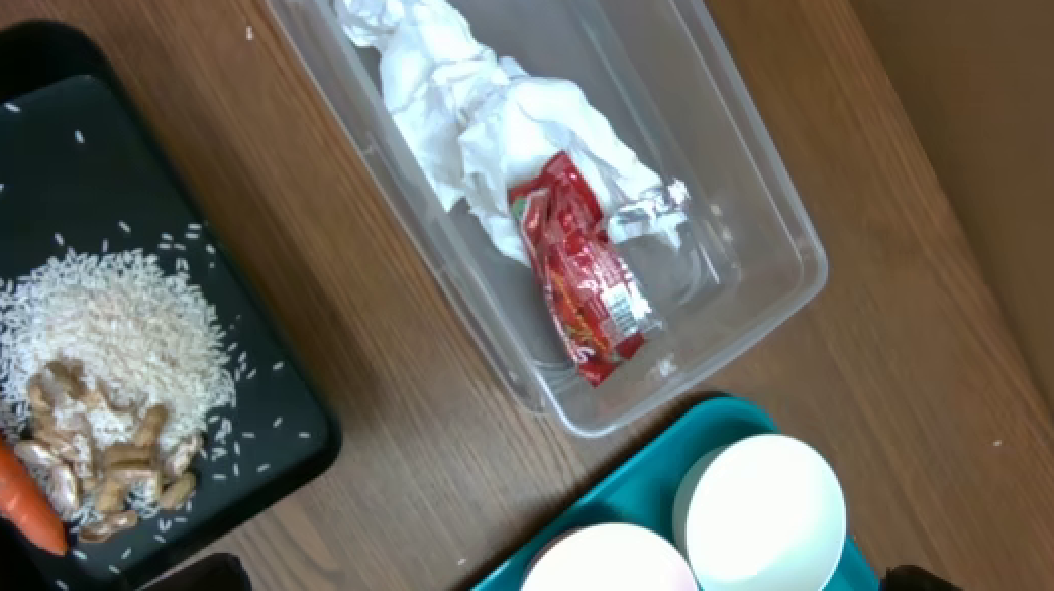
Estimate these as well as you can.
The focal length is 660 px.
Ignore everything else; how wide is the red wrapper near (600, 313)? 2.0 in
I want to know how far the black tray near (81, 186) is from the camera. 14.1 in
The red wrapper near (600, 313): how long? 4.9 in
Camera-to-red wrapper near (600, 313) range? 16.3 in
